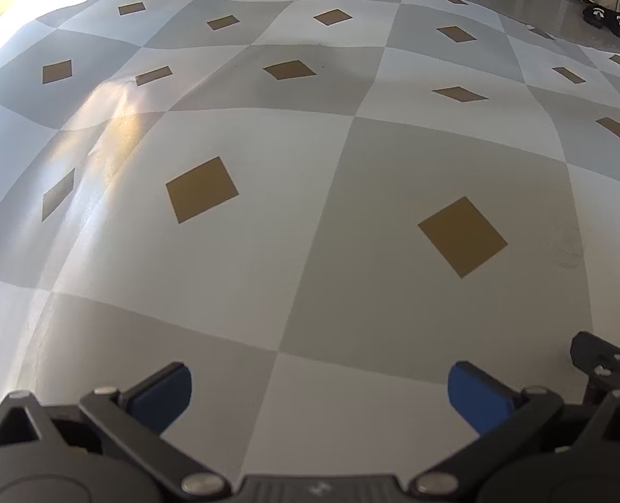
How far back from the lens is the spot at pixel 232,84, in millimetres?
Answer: 347 mm
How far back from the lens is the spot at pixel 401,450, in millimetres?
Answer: 152 mm
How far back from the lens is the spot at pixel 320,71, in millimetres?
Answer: 366 mm
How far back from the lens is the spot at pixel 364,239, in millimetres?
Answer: 222 mm
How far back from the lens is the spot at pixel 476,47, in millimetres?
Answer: 425 mm
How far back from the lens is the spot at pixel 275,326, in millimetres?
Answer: 193 mm
